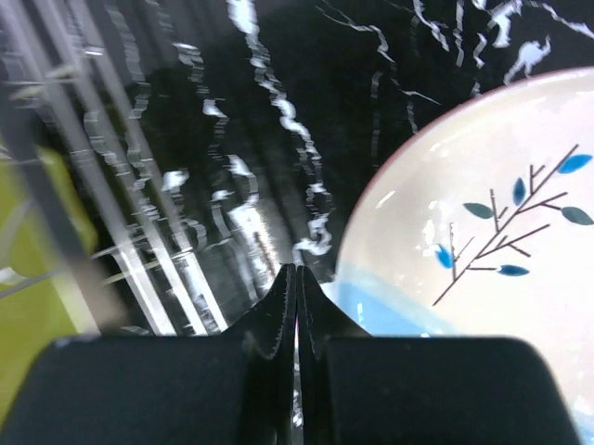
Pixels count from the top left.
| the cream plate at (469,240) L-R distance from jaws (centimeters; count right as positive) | 8.2 |
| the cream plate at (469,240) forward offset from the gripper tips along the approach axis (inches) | 0.9 |
